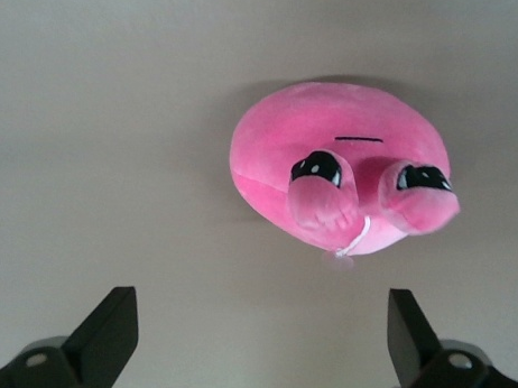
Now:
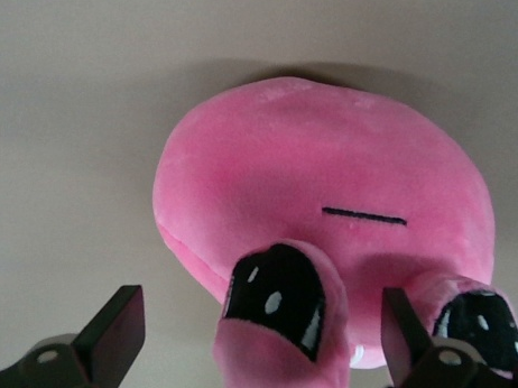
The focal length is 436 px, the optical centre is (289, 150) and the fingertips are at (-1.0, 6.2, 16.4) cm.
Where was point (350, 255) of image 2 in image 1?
[353, 158]
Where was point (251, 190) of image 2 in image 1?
[294, 135]
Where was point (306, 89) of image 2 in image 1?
[318, 84]
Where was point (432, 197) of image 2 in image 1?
[396, 128]
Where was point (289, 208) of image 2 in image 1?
[317, 140]
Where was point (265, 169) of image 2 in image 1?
[300, 123]
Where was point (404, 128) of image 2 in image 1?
[377, 98]
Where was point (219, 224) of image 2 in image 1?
[278, 158]
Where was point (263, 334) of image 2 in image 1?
[312, 178]
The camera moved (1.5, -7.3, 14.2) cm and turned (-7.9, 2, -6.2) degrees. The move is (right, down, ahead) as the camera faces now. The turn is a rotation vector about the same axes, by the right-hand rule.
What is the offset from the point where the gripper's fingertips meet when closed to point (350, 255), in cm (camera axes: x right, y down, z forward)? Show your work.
Same point in image 1: (353, 158)
Lens distortion: small
Without the rotation = (353, 158) rotated by (7.9, -2, 6.2) degrees = (340, 104)
Disparity in y = 104 - 255 = -151 px
Pixels from centre = 104 - 150 = -46 px
Depth = (focal length · move down - pixels from centre · move ahead) / disparity = (436 · (-7.3) - (-46) · 14.2) / (-151) = (-3182.8 - (-653.2)) / (-151) = -2529.6 / (-151) = 16.8 cm
Right of the camera = (x - centre x) · depth / focal length = (350 - 289) · 16.8 / 436 = 2.4 cm
Down from the camera = (y - centre y) · depth / focal length = (255 - 150) · 16.8 / 436 = 4.0 cm
From the fingertips = (right, down, depth) - fingertips = (2.4, 4.0, 16.8) - (-1.0, 6.2, 16.4) = (3.4, -2.2, 0.4) cm
Would the fingertips close on that exact spot? no
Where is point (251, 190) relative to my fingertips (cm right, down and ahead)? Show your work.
Same point in image 1: (294, 135)
Lens distortion: small
Without the rotation = (294, 135) rotated by (7.9, -2, 6.2) degrees = (284, 74)
Disparity in y = 74 - 190 = -116 px
Pixels from centre = 74 - 150 = -76 px
Depth = (focal length · move down - pixels from centre · move ahead) / disparity = (436 · (-7.3) - (-76) · 14.2) / (-116) = (-3182.8 - (-1079.2)) / (-116) = -2103.6 / (-116) = 18.1 cm
Right of the camera = (x - centre x) · depth / focal length = (251 - 289) · 18.1 / 436 = -1.6 cm
Down from the camera = (y - centre y) · depth / focal length = (190 - 150) · 18.1 / 436 = 1.7 cm
From the fingertips = (right, down, depth) - fingertips = (-1.6, 1.7, 18.1) - (-1.0, 6.2, 16.4) = (-0.6, -4.5, 1.7) cm
Would the fingertips close on that exact spot? no
